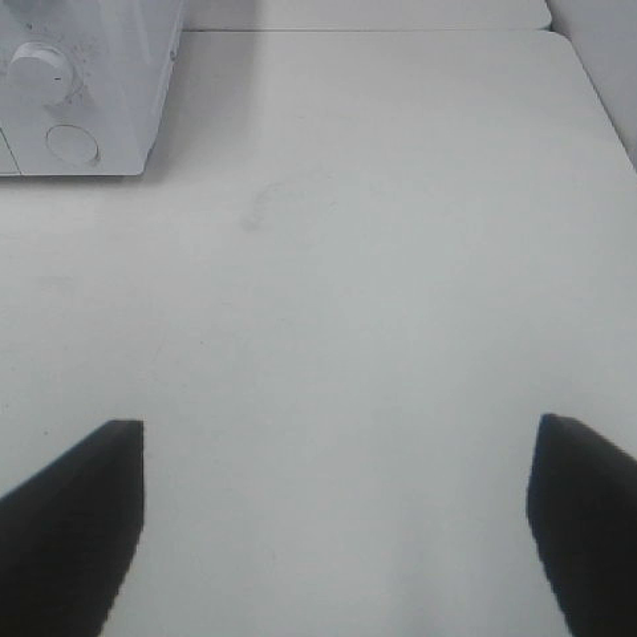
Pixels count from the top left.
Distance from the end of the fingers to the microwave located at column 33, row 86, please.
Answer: About 40.3 centimeters
